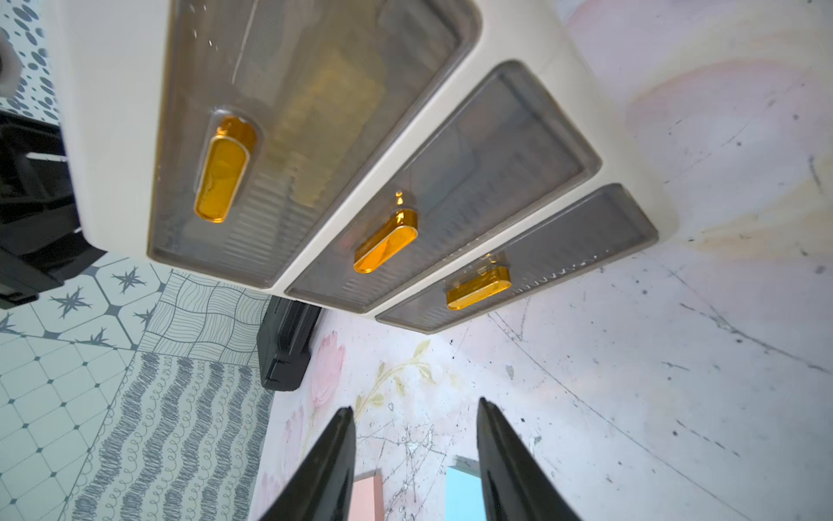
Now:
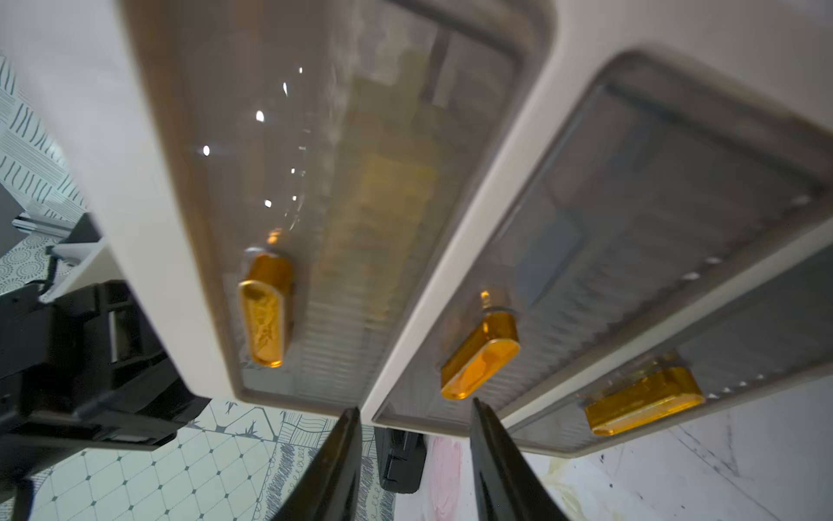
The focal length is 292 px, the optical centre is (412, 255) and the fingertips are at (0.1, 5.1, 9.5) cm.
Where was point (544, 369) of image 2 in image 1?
[428, 261]
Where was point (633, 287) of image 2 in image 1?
[494, 211]
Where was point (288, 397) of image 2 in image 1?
[206, 263]
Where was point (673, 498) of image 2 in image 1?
[486, 358]
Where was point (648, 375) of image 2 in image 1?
[487, 270]
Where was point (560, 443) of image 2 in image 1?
[425, 322]
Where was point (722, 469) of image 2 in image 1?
[515, 338]
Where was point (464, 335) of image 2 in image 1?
[380, 224]
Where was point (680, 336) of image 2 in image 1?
[506, 244]
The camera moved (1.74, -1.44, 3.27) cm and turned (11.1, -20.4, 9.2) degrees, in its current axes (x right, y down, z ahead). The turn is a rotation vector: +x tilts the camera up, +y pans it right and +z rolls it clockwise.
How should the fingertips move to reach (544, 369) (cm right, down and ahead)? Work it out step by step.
In image 1: (428, 261)
Lens distortion: small, but non-square pixels can throw off triangulation
Depth by eye ≈ 12.2 cm
Right of the camera ≈ 5.5 cm
Down from the camera ≈ 4.5 cm
From the fingertips = (right, down, depth) − fingertips = (5.5, 4.5, 12.2) − (0.1, 5.1, 9.5) = (5.4, -0.6, 2.7) cm
If I closed now, would that point be between the fingertips? no
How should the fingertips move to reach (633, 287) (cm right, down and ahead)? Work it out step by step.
In image 1: (494, 211)
Lens distortion: small, but non-square pixels can throw off triangulation
Depth by eye ≈ 8.6 cm
Right of the camera = (x − centre x) × depth / focal length = (633 − 412) × 8.6 / 292 = 6.5 cm
Down from the camera = (y − centre y) × depth / focal length = (287 − 255) × 8.6 / 292 = 0.9 cm
From the fingertips = (right, down, depth) − fingertips = (6.5, 0.9, 8.6) − (0.1, 5.1, 9.5) = (6.4, -4.2, -0.9) cm
If I closed now, would that point be between the fingertips? no
